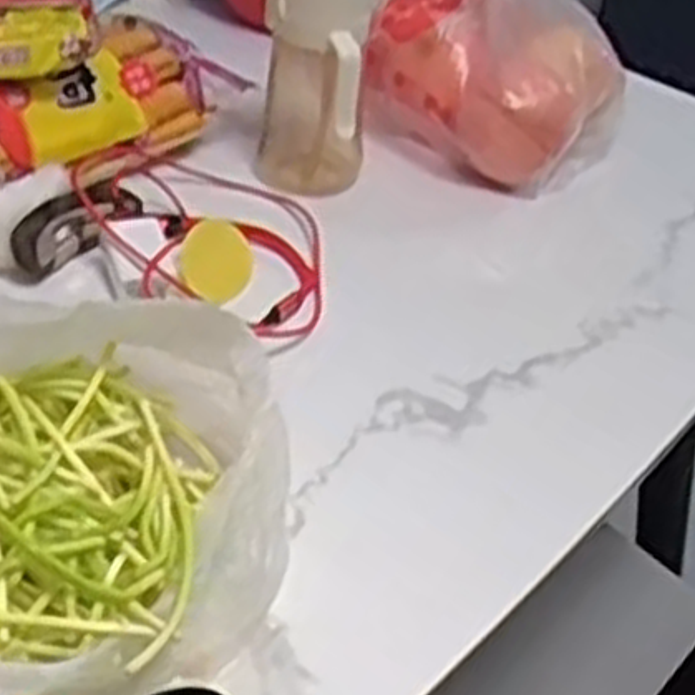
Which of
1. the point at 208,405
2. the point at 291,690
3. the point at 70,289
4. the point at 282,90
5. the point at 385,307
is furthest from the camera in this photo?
the point at 385,307

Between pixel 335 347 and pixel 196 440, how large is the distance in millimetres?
375

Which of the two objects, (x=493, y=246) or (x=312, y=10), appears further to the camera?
(x=493, y=246)

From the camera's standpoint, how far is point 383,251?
950 millimetres

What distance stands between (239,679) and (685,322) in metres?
0.409

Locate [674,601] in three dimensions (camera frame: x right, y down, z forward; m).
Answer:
(0.258, 0.201, 0.973)

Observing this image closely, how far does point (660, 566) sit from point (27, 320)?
653 millimetres

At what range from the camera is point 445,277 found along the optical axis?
954 millimetres

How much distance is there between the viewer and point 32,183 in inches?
29.63

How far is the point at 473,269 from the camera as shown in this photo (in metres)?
0.946

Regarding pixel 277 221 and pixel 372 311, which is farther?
pixel 372 311

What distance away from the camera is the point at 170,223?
0.815m

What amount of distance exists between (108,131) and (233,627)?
16.85 inches

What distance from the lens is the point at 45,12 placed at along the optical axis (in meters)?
0.797

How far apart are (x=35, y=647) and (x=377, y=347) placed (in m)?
0.543

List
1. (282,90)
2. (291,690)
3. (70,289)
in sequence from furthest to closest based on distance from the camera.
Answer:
(282,90), (70,289), (291,690)

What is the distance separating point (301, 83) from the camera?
84.6 cm

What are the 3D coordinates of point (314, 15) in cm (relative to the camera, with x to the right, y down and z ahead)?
(-2.2, -21.5, 80.3)

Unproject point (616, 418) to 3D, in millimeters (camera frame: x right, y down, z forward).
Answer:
(157, 42, 723)

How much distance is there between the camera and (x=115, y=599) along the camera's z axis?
0.493m

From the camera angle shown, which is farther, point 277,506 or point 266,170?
point 266,170

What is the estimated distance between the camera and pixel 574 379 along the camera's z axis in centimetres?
73.6

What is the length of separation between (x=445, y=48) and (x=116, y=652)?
21.48 inches
